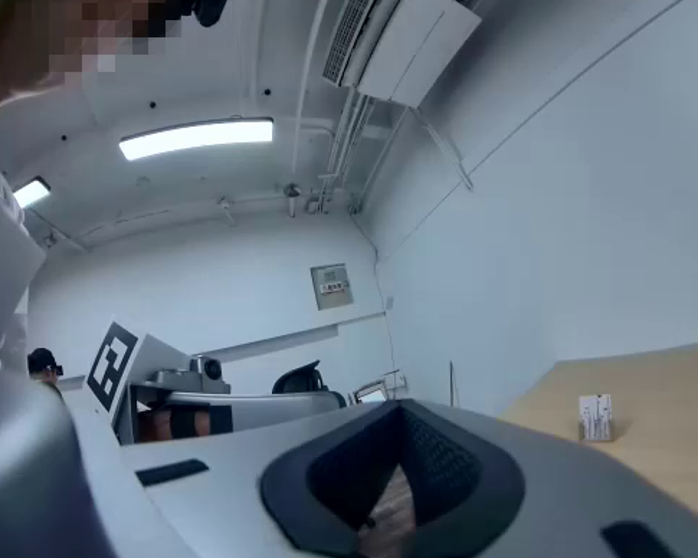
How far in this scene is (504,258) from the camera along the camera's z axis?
1115 mm

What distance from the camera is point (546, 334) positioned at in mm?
877

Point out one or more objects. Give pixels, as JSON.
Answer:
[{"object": "holder", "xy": [593, 417]}]

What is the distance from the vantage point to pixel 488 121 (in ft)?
3.447

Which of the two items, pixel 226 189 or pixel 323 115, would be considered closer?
pixel 323 115

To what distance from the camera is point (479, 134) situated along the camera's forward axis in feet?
3.745

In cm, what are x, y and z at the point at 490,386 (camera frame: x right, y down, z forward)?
(103.9, 81.4, 129.7)

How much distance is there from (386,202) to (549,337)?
81.04 inches

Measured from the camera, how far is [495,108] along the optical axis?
97.2 cm

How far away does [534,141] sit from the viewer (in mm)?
796

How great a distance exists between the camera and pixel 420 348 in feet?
7.039

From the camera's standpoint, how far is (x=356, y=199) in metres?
2.787

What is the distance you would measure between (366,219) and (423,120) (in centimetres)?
158.7

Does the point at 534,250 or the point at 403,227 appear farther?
the point at 403,227

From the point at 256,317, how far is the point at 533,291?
8.258 ft

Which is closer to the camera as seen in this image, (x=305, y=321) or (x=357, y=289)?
(x=305, y=321)

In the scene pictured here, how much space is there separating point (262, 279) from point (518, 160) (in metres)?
2.572

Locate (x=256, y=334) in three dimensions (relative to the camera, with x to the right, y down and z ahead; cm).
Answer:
(-101.5, 58.2, 231.8)
